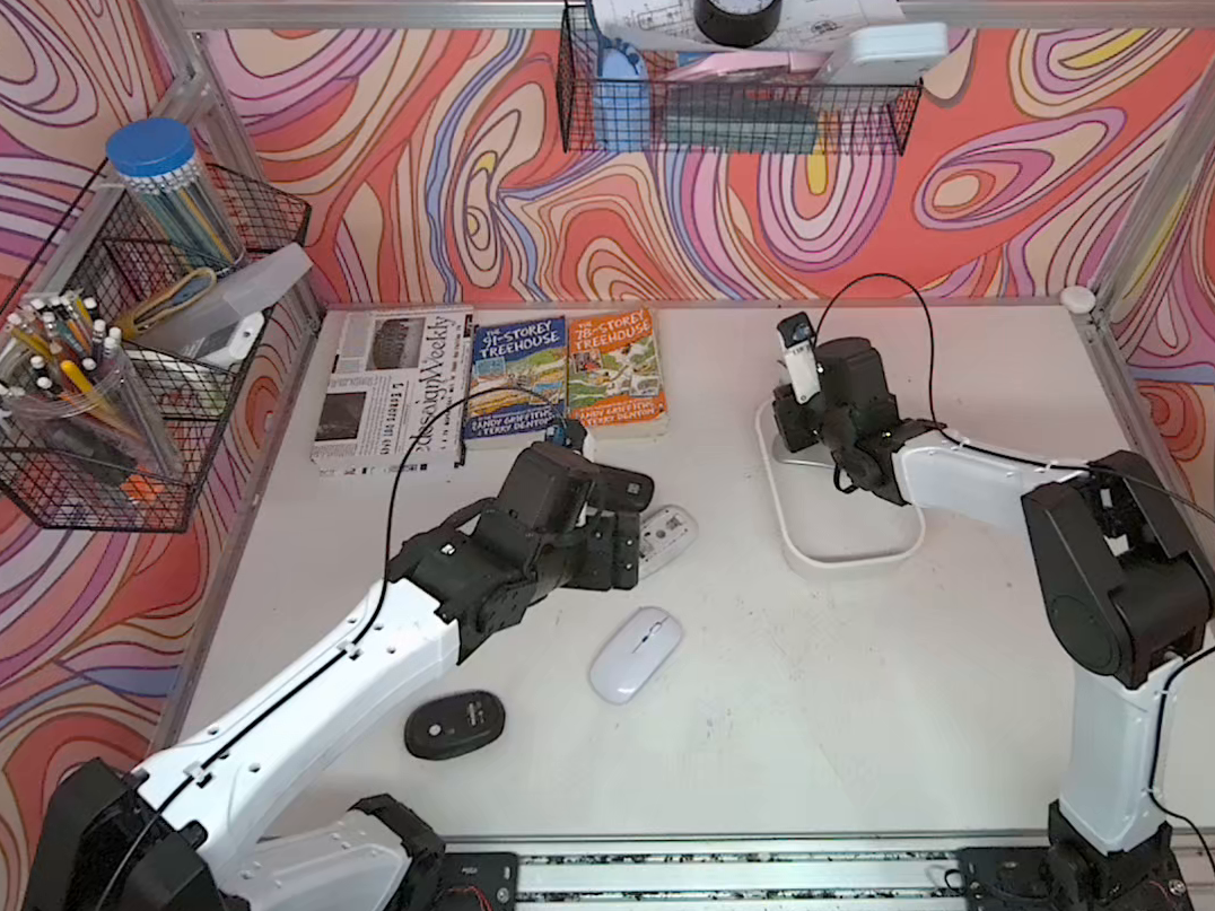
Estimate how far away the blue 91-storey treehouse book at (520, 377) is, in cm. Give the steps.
Actual size ≈ 13.0 cm
Endpoints: (472, 377), (568, 377)
Size in pixels = 568 − 472 = 96 px
Focal length ≈ 830 px
Distance from the camera = focal length × actual size ÷ size in pixels = 830 × 13.0 ÷ 96 = 112.4 cm
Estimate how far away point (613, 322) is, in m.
1.166
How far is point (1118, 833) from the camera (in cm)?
62.7
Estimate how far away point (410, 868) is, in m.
0.636
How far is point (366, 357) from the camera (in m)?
1.112
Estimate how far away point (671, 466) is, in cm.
104.6
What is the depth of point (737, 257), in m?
1.205
